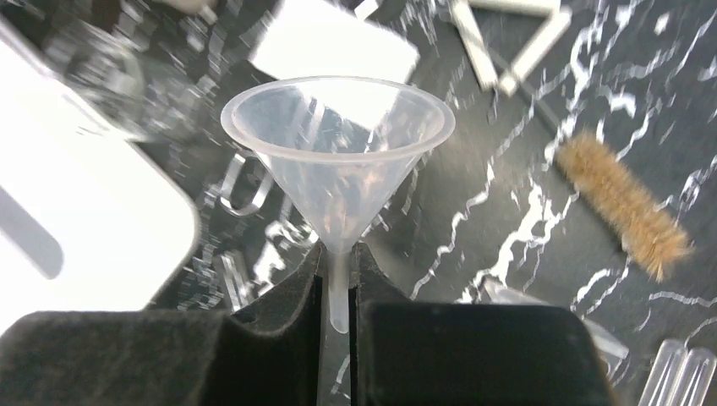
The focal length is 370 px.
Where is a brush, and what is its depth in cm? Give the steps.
Pixel: (655, 240)
Edge pixels: (565, 141), (673, 261)
Size in the image = √((673 - 565)² + (261 - 141)²) = 161 px
Physical size ≈ 8.9 cm
Distance = focal length · physical size / size in the image = 370 · 8.9 / 161 = 20.5 cm
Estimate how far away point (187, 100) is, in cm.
26.7
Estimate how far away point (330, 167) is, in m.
0.102
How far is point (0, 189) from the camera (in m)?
0.283
